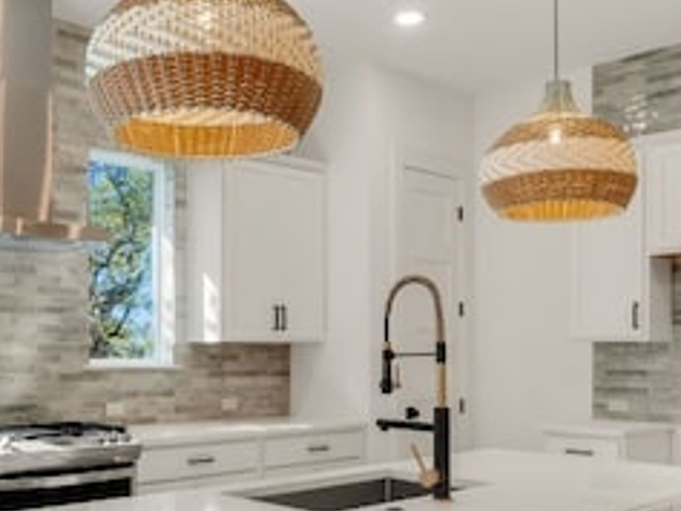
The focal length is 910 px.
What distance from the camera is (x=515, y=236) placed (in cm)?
597

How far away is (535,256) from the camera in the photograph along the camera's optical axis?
585 centimetres

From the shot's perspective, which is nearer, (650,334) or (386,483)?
(386,483)

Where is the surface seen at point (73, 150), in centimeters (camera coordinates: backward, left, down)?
(-458, 137, -53)

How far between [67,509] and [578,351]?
159 inches

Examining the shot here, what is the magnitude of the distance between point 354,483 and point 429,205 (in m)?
3.10

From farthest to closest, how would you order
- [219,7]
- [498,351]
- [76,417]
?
[498,351]
[76,417]
[219,7]

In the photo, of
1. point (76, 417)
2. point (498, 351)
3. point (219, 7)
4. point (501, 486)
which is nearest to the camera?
point (219, 7)

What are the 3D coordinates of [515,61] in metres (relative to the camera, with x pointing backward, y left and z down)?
(-5.60, -0.97, -1.09)

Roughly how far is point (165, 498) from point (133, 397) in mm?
2388

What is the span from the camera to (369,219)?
17.4 feet

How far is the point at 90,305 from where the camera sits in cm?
459

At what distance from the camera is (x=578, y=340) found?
18.0ft

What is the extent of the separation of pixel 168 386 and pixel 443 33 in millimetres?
2381

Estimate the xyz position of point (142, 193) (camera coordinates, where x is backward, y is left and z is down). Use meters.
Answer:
(-5.01, 1.11, -0.33)

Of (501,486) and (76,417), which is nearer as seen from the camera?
(501,486)

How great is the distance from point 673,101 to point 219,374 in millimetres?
2923

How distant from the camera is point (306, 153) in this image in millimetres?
5687

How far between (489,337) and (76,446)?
126 inches

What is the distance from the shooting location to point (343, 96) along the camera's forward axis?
18.2 ft

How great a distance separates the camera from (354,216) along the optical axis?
5.35m

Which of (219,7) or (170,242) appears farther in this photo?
(170,242)

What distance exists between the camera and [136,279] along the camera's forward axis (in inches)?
194
